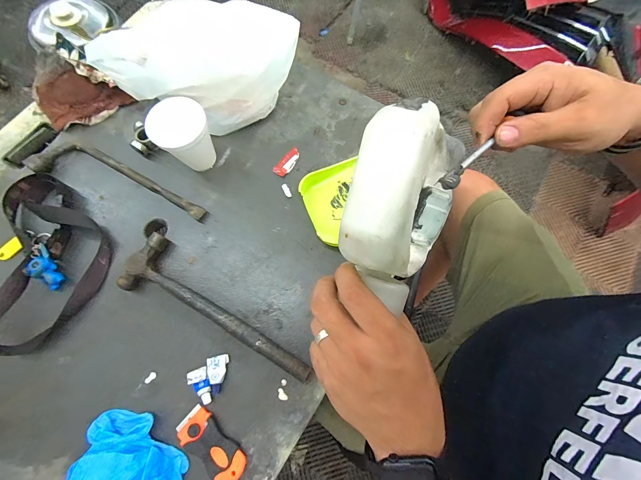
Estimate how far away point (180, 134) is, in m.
0.41
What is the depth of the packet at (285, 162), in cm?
48.9
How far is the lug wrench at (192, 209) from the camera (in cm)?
47.0
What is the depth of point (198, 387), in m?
0.38
